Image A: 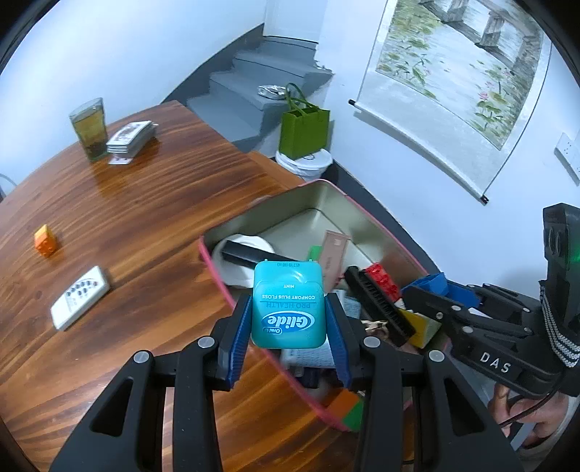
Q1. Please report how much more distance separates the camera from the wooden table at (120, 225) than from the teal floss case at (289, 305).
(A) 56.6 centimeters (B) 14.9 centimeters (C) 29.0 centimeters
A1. (B) 14.9 centimeters

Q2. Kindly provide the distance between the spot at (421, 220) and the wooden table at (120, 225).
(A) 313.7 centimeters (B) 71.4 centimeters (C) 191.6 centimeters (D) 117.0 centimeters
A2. (D) 117.0 centimeters

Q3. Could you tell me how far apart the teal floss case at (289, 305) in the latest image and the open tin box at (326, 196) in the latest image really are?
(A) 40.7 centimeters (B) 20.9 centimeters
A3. (B) 20.9 centimeters

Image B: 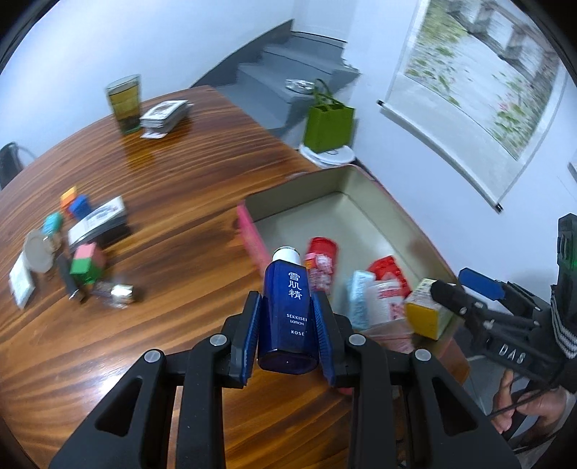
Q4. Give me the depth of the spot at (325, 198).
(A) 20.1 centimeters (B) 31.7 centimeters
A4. (B) 31.7 centimeters

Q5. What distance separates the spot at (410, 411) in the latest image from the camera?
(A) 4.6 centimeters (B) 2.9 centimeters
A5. (A) 4.6 centimeters

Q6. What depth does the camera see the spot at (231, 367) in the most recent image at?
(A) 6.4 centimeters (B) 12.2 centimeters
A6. (A) 6.4 centimeters

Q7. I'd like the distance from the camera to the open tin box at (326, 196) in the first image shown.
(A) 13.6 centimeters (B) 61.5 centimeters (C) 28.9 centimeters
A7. (C) 28.9 centimeters

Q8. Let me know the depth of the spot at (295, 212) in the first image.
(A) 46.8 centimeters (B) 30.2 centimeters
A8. (B) 30.2 centimeters

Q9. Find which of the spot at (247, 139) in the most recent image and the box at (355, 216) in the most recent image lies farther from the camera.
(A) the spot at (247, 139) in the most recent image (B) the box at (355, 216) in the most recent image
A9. (A) the spot at (247, 139) in the most recent image

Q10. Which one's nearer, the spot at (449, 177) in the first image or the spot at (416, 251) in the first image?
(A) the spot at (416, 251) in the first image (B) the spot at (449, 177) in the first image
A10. (B) the spot at (449, 177) in the first image

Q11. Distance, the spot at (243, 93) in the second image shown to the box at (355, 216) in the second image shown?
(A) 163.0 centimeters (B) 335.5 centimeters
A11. (A) 163.0 centimeters

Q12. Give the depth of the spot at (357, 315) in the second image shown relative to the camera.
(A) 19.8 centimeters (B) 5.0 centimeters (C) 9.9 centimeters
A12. (A) 19.8 centimeters

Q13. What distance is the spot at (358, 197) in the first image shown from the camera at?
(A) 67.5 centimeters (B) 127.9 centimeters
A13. (B) 127.9 centimeters

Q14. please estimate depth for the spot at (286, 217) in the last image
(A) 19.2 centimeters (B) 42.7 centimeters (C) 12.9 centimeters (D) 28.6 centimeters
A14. (D) 28.6 centimeters

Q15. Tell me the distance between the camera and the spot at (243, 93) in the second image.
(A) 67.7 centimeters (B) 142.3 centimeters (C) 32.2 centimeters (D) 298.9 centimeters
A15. (B) 142.3 centimeters

